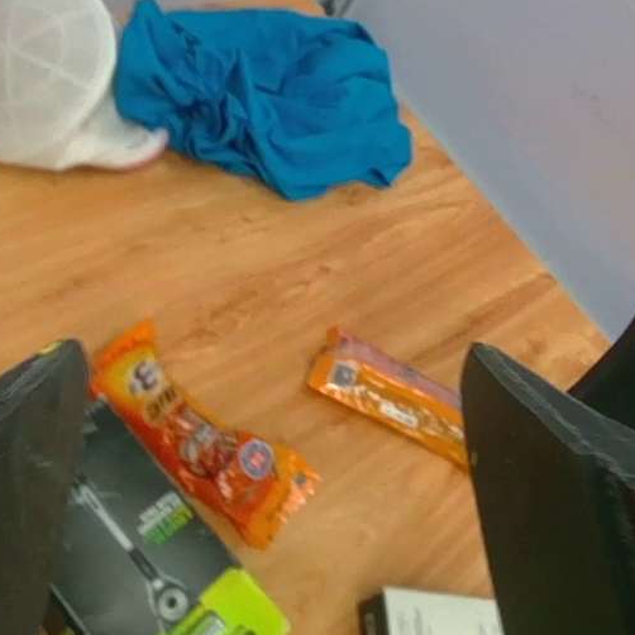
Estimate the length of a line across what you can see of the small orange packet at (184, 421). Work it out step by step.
Real size ≈ 17.2 cm
Opposite edges: (103, 349), (289, 515)
Apparent size = √((289 - 103)² + (515 - 349)²) = 249 px
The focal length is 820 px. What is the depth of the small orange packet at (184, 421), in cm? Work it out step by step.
Depth = focal length × real size / apparent size = 820 × 17.2 / 249 = 56.6 cm
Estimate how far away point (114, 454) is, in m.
0.497
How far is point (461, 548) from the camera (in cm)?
62.9
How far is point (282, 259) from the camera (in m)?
0.726
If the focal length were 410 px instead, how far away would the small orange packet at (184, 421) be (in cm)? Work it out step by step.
Depth = focal length × real size / apparent size = 410 × 17.2 / 249 = 28.3 cm
